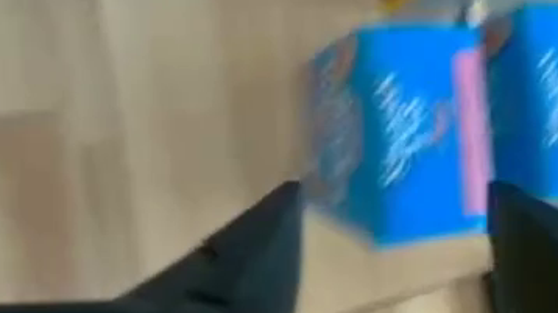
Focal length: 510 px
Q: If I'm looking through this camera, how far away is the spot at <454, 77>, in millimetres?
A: 161 millimetres
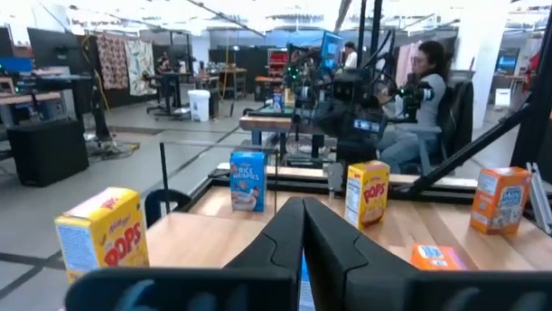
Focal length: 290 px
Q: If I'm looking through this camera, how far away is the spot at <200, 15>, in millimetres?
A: 4883 millimetres
